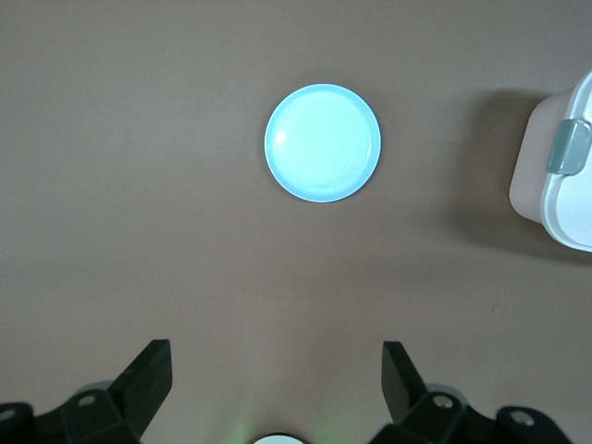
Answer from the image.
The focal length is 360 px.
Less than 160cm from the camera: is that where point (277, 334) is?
yep
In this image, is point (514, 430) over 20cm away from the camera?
nope
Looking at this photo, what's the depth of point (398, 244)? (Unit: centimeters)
61.4cm from the camera.
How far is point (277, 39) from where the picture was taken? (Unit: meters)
Estimated at 0.566m.
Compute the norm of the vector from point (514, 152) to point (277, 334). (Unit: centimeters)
They're about 50.8cm apart.
